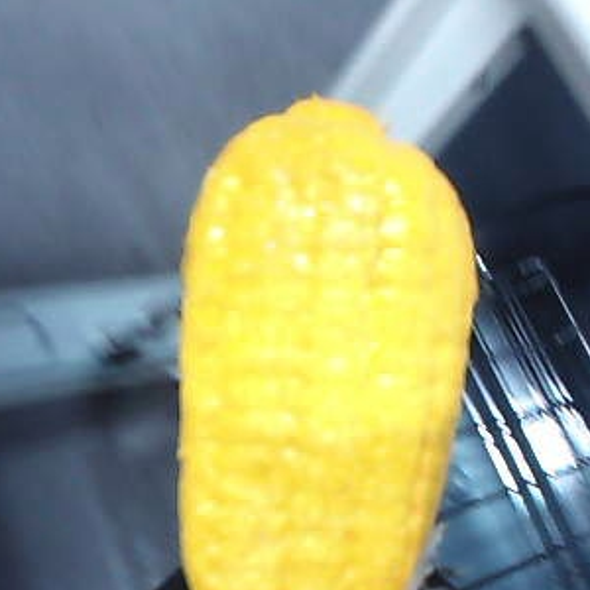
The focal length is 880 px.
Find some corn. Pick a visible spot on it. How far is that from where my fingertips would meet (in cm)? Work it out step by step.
Where the fingertips would meet: at (306, 588), depth: about 13.4 cm
Corn: at (327, 268), depth: about 9.8 cm
Forward = object depth - fingertip depth = 9.8 - 13.4 = -3.6 cm
Right of the fingertips: about 0.2 cm
Down from the fingertips: about -4.2 cm
Distance = sqrt(forward^2 + right^2 + down^2) = sqrt((-3.6)^2 + 0.2^2 + (-4.2)^2) = 5.5 cm
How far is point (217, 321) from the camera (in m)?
0.10
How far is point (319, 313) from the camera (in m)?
0.10
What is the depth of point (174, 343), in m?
0.29
